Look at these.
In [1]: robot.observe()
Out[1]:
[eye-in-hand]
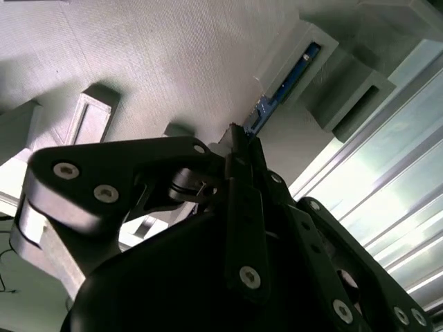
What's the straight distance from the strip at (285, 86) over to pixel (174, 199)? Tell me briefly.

About 7.1 cm, straight-line.

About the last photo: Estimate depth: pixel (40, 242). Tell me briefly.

About 7.7 cm.

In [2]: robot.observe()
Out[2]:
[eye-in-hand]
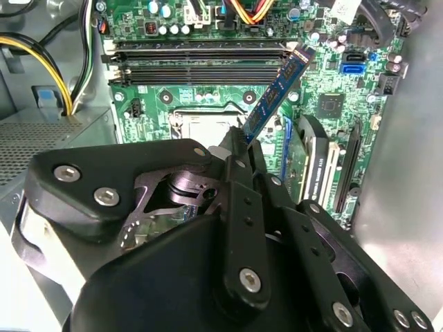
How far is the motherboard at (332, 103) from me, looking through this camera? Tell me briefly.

24.3 cm.

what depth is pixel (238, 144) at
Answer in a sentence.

It's roughly 14.9 cm from the lens.

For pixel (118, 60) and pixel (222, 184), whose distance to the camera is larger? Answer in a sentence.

It's pixel (118, 60).

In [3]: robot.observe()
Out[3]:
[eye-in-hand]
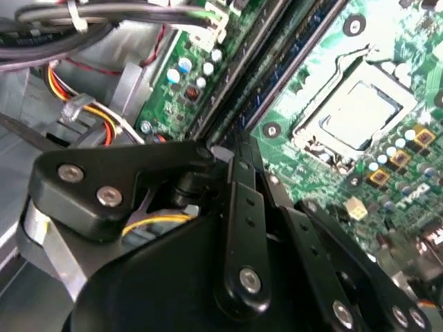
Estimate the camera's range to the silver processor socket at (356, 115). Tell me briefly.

Around 17.0 cm.

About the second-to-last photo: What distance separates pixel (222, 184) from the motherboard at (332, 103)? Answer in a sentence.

The distance is about 17.6 cm.

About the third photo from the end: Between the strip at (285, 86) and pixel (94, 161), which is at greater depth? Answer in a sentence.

The strip at (285, 86) is further away.

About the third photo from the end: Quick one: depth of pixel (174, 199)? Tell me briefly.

About 11.2 cm from the camera.

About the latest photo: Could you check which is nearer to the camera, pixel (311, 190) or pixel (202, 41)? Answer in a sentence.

Pretty sure it's pixel (202, 41).

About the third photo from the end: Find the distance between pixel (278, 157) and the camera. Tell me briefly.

Close to 17.5 cm.

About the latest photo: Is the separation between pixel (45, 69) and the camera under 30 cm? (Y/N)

Y

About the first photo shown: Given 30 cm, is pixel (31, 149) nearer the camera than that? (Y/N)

Y

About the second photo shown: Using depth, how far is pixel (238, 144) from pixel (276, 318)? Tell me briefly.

Roughly 9.5 cm.

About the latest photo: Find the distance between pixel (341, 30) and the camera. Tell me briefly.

Around 14.9 cm.

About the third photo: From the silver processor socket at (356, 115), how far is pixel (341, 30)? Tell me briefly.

About 5.1 cm, straight-line.

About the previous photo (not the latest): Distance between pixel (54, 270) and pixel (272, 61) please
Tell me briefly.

Estimated: 20.8 cm.

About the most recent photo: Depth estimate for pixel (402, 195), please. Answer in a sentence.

Its depth is about 20.6 cm.

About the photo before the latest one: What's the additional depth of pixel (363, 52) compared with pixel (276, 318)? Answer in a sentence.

Depth difference is 15.1 cm.

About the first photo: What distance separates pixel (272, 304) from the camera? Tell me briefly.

About 6.8 cm.

